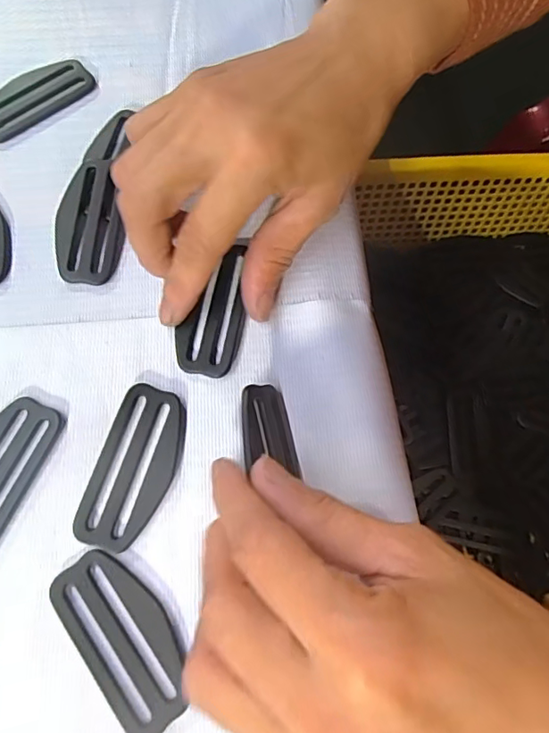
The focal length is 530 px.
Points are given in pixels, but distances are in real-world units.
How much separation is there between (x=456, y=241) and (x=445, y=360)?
10.1cm

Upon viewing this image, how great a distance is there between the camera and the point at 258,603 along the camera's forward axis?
15.6 cm

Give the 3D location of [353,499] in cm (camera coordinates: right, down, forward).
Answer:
(3.0, 4.8, 21.1)

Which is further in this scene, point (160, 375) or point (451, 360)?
point (451, 360)

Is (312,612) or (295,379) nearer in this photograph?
(312,612)

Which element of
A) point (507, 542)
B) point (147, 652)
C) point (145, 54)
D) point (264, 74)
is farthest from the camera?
point (507, 542)

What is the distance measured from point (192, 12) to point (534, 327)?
31.3 centimetres

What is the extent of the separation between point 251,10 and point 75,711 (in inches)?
12.78

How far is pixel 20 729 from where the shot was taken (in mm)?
192

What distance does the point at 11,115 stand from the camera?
24.0cm

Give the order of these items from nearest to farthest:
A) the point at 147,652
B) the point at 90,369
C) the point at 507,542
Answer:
the point at 147,652, the point at 90,369, the point at 507,542

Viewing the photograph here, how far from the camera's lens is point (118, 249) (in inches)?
8.96

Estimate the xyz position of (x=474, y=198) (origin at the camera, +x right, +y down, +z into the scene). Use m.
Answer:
(0.147, -0.125, 0.375)

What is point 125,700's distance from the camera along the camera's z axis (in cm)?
19.4

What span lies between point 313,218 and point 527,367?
246 millimetres

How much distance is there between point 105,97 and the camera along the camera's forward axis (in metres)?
0.247

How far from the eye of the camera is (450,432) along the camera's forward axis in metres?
0.367

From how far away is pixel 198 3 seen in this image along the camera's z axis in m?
0.266

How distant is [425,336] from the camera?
0.385 m

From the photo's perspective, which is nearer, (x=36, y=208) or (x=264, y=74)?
(x=264, y=74)

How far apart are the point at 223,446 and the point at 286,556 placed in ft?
0.222

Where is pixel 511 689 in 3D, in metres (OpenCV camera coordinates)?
(0.056, 0.074, 0.139)
